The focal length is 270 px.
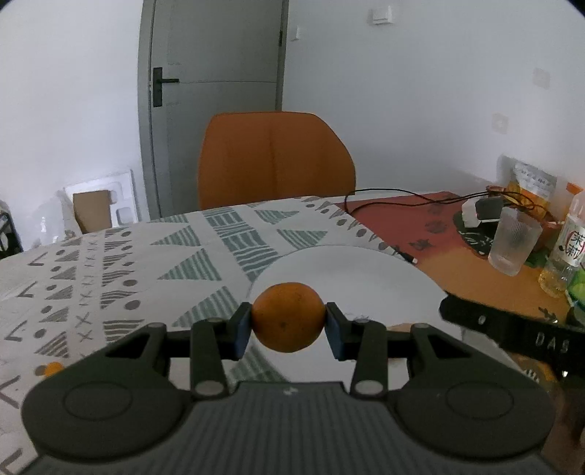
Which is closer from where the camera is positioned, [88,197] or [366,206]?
[366,206]

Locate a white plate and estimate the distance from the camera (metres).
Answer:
(351, 278), 0.307 metres

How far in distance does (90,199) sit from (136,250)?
131.6 cm

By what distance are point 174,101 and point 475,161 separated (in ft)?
4.826

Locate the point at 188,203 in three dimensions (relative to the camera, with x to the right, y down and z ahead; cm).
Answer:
(-63.5, -25.6, 160.8)

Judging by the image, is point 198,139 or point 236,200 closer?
point 236,200

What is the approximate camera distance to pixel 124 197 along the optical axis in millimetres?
1373

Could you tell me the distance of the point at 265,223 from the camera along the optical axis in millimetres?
439

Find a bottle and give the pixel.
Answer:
(565, 249)

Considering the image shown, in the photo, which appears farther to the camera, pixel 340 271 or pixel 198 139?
pixel 198 139

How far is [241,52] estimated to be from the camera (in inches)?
51.13

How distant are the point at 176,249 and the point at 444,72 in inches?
35.62

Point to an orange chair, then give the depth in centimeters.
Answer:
(274, 161), 76.8 centimeters

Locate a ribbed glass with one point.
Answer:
[514,245]

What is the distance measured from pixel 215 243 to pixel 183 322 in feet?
0.498

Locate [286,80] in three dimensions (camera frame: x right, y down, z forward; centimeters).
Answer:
(-2.1, -101.4, 146.7)

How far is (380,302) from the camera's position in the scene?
0.286 metres

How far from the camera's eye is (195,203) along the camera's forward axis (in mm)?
1627

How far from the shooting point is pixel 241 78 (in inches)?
54.61

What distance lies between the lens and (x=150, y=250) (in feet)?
1.151

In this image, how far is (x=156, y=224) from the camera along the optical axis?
1.369ft
